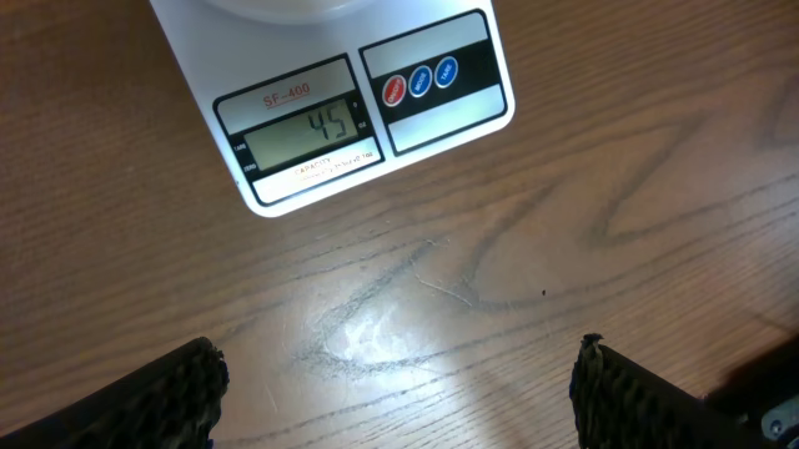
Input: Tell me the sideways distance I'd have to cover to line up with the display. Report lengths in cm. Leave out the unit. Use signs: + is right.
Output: -4.0
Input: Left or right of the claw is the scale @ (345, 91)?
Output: left
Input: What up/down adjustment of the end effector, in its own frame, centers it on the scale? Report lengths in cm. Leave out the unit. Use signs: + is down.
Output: -4.4
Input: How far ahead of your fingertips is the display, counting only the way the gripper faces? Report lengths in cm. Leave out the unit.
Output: 12.8
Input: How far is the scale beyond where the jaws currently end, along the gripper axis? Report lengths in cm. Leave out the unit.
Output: 13.4
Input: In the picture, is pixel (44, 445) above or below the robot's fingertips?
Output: below
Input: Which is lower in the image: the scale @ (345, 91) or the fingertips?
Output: the fingertips
